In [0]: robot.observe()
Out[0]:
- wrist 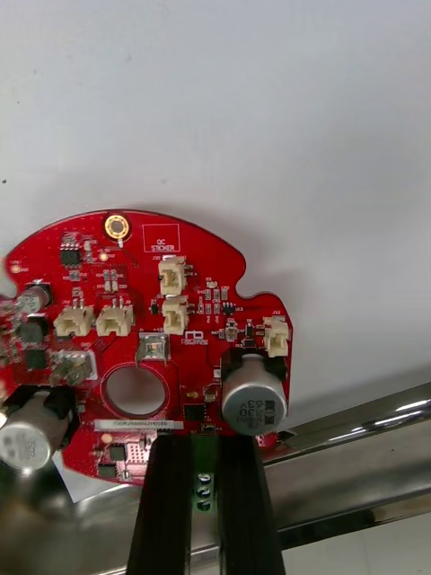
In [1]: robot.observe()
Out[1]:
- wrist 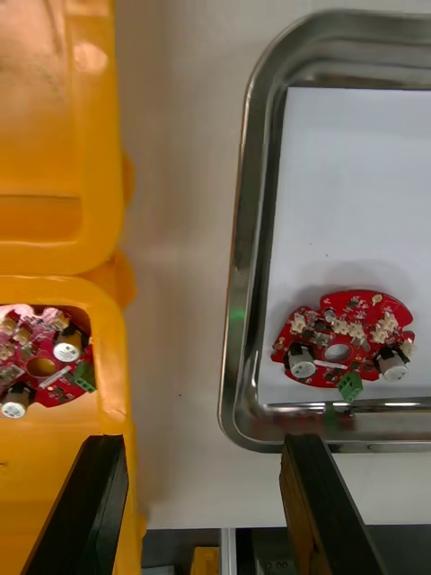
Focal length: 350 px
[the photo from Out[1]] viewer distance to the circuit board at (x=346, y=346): 243 mm
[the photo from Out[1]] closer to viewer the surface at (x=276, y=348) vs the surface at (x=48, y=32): the surface at (x=48, y=32)
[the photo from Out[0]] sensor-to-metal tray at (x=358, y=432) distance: 134 mm
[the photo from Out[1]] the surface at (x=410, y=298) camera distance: 236 mm
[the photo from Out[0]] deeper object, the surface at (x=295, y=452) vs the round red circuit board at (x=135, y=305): the surface at (x=295, y=452)
